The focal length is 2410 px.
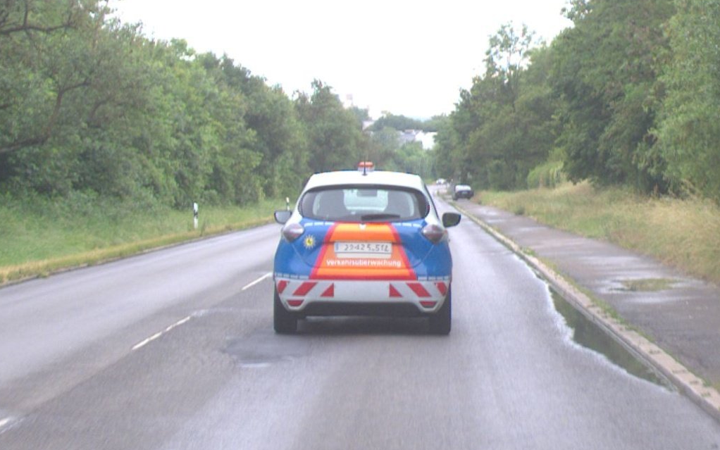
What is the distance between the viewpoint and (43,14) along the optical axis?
69.3 metres

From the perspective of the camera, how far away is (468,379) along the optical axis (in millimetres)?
17722

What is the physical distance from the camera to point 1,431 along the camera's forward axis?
1386 cm

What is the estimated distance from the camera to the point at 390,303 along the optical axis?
22.0 m

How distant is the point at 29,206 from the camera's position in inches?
2408

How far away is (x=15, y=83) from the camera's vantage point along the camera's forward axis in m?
61.3

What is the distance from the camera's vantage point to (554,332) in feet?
76.1

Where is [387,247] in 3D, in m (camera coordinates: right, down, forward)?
(0.25, 0.20, 21.97)

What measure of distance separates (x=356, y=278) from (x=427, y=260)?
2.36 metres

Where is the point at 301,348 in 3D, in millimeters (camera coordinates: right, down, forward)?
(-490, 1031, 20406)

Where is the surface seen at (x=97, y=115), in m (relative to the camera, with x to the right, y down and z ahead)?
(-7.81, -3.22, 72.11)

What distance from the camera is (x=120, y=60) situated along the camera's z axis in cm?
7053

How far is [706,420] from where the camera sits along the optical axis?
14841 mm
